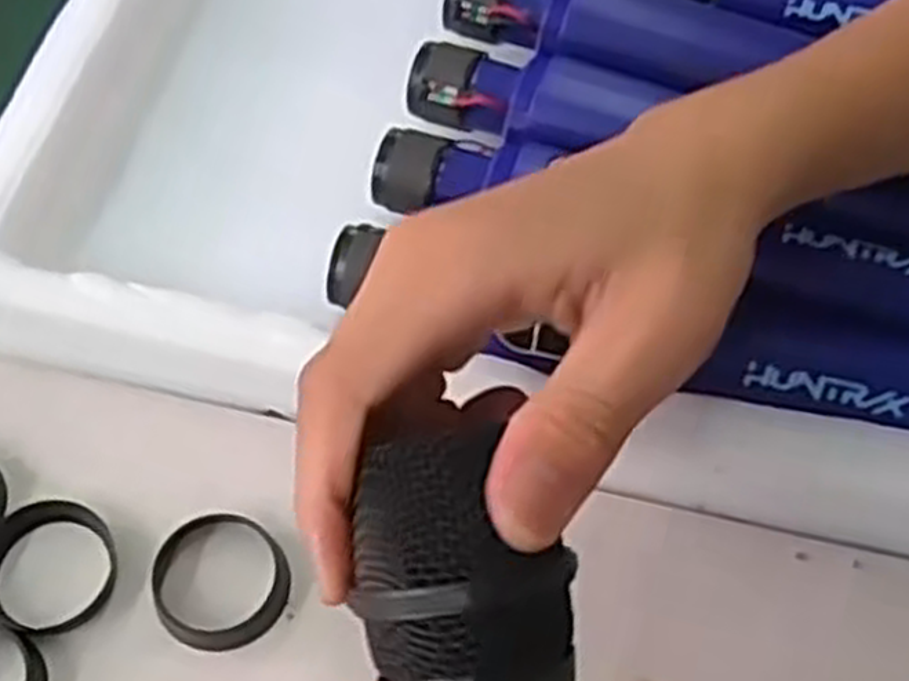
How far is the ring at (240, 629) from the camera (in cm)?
34.8
